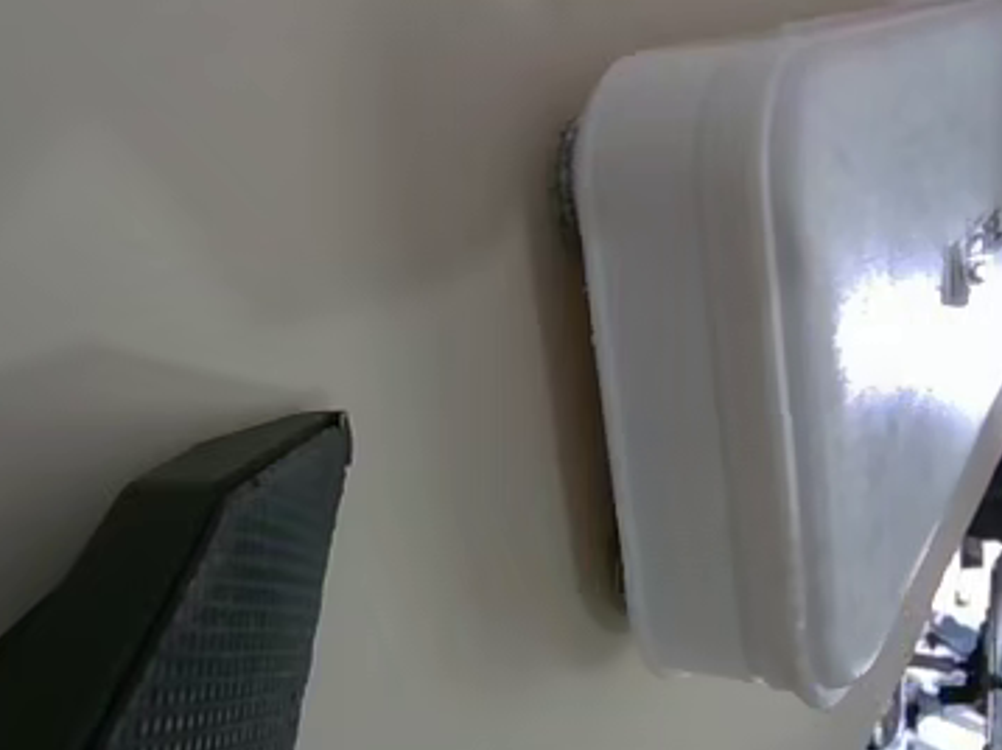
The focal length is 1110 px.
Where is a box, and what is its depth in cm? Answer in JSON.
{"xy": [818, 340], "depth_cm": 11.8}
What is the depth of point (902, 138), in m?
0.144
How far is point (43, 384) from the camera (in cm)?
7.9
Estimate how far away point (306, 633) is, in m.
0.085
